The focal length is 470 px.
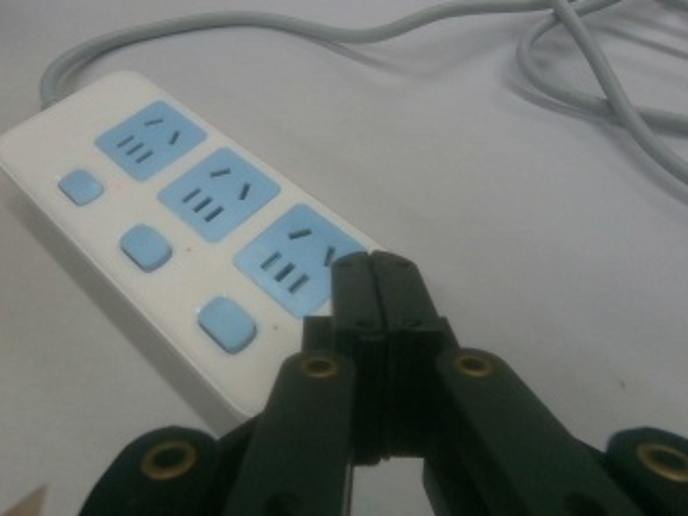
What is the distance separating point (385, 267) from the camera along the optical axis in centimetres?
11.3

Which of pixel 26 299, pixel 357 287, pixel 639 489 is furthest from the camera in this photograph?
pixel 26 299

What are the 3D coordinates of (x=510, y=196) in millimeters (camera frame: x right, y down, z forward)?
(74, -27, 211)

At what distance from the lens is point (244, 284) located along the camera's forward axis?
0.493 ft

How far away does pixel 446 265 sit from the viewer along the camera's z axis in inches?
7.54

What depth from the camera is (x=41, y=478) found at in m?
0.145

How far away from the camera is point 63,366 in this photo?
0.536 ft

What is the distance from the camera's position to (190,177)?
0.568 feet

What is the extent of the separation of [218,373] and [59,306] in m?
0.084

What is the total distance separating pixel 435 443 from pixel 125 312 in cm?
14.1

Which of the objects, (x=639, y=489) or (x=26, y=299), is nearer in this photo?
(x=639, y=489)

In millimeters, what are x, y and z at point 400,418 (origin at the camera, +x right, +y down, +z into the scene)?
(10, 28, 82)

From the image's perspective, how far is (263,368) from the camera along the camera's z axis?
136 mm

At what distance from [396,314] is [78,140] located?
0.528 feet

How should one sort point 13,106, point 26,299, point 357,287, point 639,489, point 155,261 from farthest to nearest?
point 13,106
point 26,299
point 155,261
point 357,287
point 639,489

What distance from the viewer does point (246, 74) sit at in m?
0.248

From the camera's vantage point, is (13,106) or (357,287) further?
(13,106)

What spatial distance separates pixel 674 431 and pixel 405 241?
11.4 cm

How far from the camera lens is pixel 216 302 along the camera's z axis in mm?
146

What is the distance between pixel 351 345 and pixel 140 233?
107 mm

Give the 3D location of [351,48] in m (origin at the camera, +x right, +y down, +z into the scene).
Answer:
(0.004, -0.118, 0.262)

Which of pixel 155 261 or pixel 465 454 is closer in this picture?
pixel 465 454

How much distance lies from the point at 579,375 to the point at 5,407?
20.2 cm
